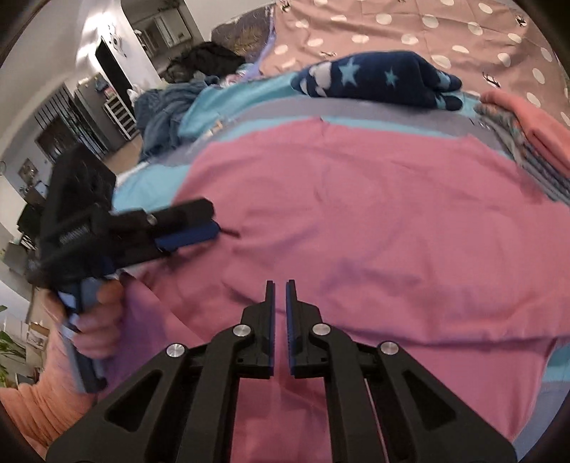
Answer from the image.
How far back from the lens is the point at (377, 325)? Reply in plain English.
Answer:
That's 11.7 cm.
What's the spatial distance between the point at (188, 250) and the pink shirt @ (356, 221)? Reply in plain English.
Answer:
Roughly 15.6 cm in a straight line.
Given 30 cm, is the pink shirt @ (356, 221) nearer the camera than that? (yes/no)
Answer:
Yes.
The point at (262, 58): more than 40 cm from the lens or not? (yes/no)
Answer:
Yes.
